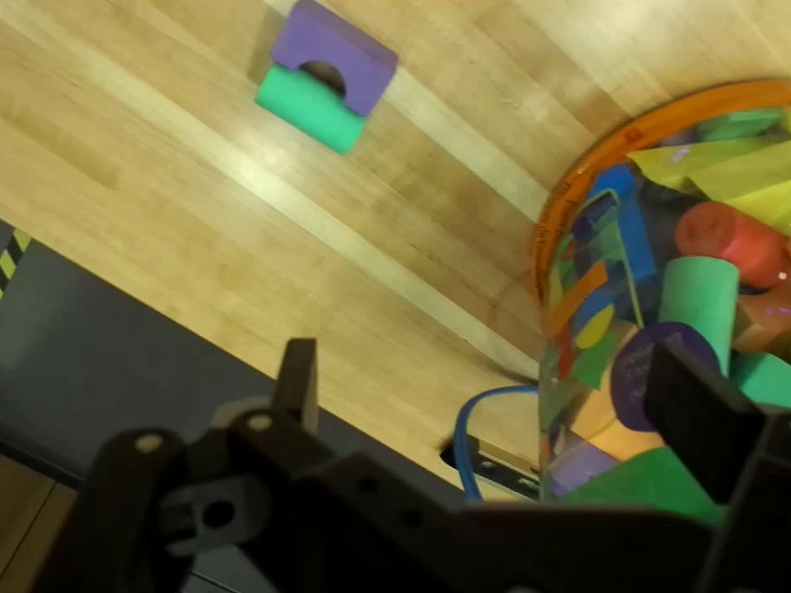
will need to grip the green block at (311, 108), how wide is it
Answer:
Looks like 34 millimetres.
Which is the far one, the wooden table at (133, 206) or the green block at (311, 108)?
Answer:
It's the wooden table.
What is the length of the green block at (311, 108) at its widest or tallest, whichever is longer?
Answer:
I'd say 73 millimetres.
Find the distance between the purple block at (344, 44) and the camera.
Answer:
388 millimetres or so.
